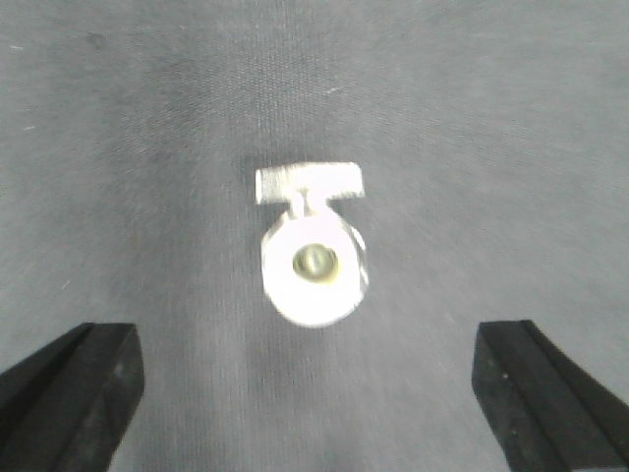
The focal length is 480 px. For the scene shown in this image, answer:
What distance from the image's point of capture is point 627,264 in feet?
0.795

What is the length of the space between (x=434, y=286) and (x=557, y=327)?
0.064 metres

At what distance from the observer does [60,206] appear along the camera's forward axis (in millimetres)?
244

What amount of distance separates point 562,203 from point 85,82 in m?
0.243

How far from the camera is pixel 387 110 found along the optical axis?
241 mm

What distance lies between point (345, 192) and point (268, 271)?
0.055m

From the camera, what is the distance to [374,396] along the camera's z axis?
0.792 feet

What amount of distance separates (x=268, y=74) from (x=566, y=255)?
173 mm

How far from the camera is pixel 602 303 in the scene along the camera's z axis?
0.798 ft

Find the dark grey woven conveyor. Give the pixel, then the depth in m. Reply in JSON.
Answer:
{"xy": [492, 148], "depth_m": 0.241}

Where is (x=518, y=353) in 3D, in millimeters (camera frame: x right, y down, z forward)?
(41, 27, 93)

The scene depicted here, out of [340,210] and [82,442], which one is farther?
[340,210]

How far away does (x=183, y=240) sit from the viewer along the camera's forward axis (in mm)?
241

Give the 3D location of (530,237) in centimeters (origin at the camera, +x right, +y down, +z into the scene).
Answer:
(11.3, 1.2, 24.2)

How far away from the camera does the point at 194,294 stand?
0.242 m

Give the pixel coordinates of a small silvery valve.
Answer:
(314, 264)

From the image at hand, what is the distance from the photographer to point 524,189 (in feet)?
0.792

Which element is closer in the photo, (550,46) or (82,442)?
(82,442)

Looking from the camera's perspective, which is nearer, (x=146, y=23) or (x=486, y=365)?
(x=486, y=365)
